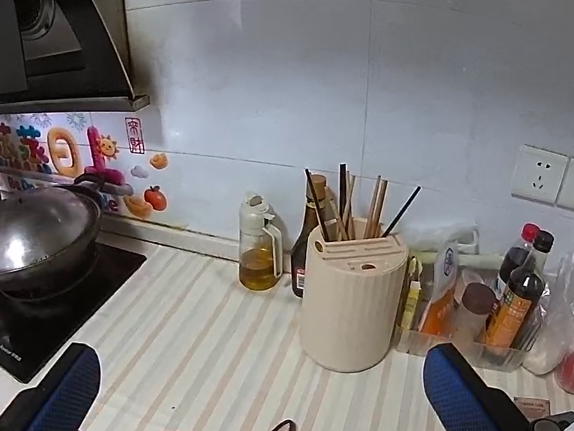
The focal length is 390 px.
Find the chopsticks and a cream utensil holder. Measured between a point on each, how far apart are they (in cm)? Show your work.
Chopsticks: pixel (379, 205), depth ~ 54.3 cm
Cream utensil holder: pixel (353, 302), depth ~ 49.9 cm
Gap in the image plane ~ 13.9 cm
Depth gap = 54.3 - 49.9 = 4.4 cm
Distance = sqrt(gap in the image plane**2 + depth gap**2) = sqrt(13.9**2 + 4.4**2) = 14.6 cm
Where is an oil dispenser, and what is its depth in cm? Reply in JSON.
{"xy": [260, 254], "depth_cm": 70.5}
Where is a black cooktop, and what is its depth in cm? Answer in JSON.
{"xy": [13, 309], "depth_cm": 68.2}
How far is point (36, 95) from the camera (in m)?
0.691
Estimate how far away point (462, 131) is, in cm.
53.0
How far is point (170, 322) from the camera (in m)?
0.674
